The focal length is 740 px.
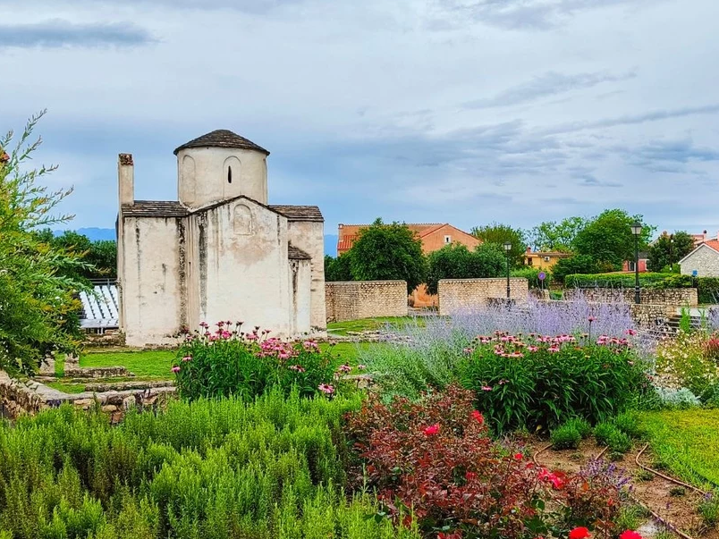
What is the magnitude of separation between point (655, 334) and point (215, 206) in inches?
531

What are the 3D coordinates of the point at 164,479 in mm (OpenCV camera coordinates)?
(-1017, 1095, 3842)

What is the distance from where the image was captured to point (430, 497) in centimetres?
352

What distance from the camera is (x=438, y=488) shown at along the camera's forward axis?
3.63 meters

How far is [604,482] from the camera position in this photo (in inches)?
166

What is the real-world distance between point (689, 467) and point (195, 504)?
4.70m

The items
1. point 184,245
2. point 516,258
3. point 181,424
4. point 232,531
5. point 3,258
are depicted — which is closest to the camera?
point 232,531

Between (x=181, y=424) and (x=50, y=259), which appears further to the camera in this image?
(x=50, y=259)

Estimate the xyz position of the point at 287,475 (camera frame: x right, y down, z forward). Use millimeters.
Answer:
(-402, 1149, 4110)

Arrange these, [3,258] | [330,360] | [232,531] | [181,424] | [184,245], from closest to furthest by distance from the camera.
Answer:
1. [232,531]
2. [181,424]
3. [3,258]
4. [330,360]
5. [184,245]

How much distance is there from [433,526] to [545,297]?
104 feet

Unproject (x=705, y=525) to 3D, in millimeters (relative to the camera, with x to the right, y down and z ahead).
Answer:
(2401, 1777, 5069)

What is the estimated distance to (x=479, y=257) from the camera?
4845cm

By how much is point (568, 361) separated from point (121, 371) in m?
8.71

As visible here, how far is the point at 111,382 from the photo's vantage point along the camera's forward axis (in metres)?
12.3

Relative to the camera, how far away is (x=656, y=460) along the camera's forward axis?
6.71 m

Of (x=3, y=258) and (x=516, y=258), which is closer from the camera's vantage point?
(x=3, y=258)

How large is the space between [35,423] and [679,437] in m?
6.07

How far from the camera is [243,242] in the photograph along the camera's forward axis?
2276 centimetres

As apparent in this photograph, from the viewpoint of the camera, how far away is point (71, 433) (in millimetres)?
4717

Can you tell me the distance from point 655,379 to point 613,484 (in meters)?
7.04

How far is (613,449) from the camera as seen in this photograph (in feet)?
23.6

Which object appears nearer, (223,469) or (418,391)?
(223,469)
